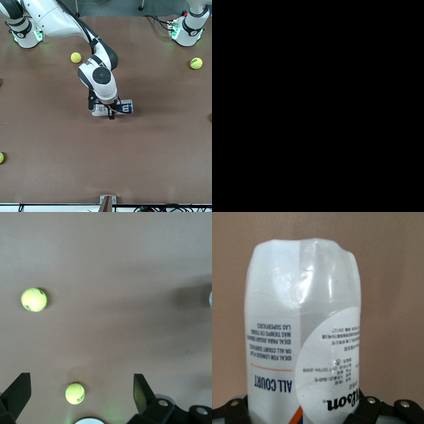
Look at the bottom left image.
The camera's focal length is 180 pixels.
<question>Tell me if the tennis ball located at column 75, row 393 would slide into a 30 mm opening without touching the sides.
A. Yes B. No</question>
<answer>B. No</answer>
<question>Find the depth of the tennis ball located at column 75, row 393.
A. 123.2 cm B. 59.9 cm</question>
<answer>B. 59.9 cm</answer>
